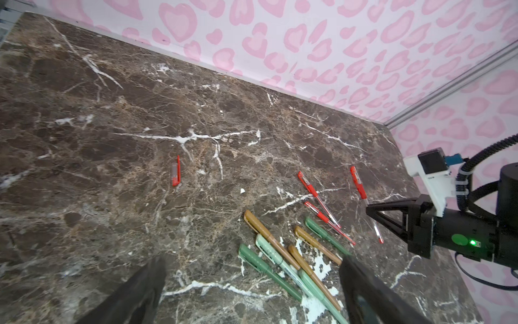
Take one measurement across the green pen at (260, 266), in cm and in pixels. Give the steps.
Actual span ≈ 13.9 cm
Edges: (239, 248), (301, 300)
Span in the image = √((301 - 239)² + (300 - 248)²) = 81 px
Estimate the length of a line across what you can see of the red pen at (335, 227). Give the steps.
Actual span ≈ 15.4 cm
Edges: (305, 202), (355, 244)
Span in the image = √((355 - 305)² + (244 - 202)²) = 65 px
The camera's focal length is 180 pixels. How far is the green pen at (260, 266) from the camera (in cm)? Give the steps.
Depth = focal length × actual span / span in the image = 180 × 13.9 / 81 = 30.9 cm
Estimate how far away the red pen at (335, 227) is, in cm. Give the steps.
Depth = focal length × actual span / span in the image = 180 × 15.4 / 65 = 42.6 cm
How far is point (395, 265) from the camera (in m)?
0.454
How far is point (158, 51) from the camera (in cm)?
39.4
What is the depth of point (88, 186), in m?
0.244
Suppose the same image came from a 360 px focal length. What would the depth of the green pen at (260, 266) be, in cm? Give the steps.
Depth = focal length × actual span / span in the image = 360 × 13.9 / 81 = 61.8 cm
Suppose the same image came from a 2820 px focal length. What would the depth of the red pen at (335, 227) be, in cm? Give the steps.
Depth = focal length × actual span / span in the image = 2820 × 15.4 / 65 = 668.1 cm
